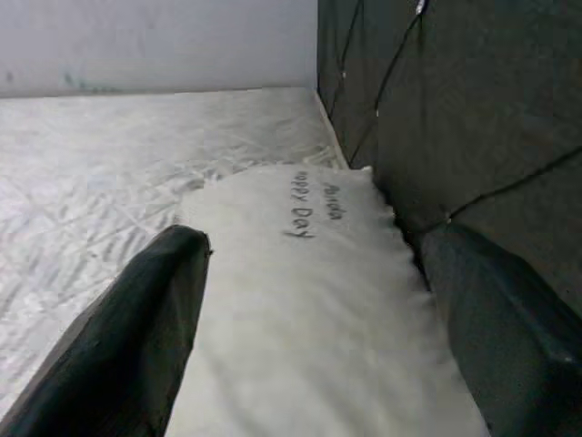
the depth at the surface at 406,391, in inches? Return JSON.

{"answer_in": 10.5}

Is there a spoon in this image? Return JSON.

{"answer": false}

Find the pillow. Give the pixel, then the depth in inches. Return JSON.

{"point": [309, 300], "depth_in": 13.1}

